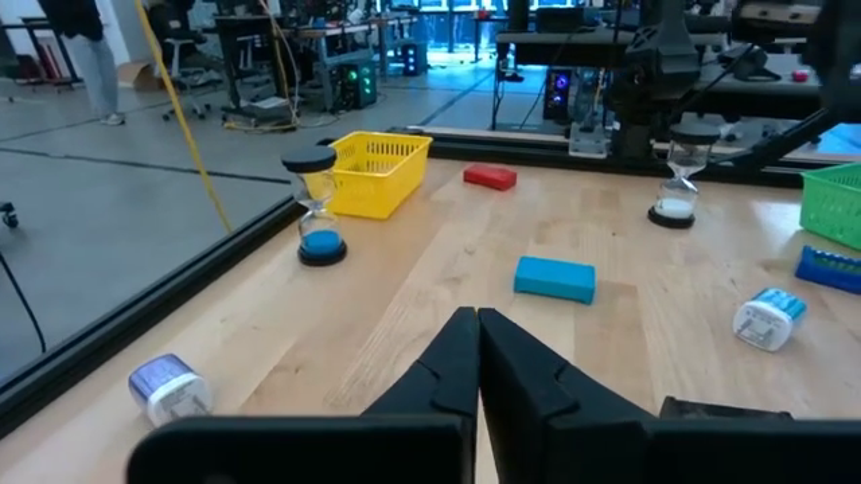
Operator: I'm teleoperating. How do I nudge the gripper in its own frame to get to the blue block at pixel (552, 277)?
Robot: 8.3 centimeters to the right, 8.6 centimeters down and 22.1 centimeters forward
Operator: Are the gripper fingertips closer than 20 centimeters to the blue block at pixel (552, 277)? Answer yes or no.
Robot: No
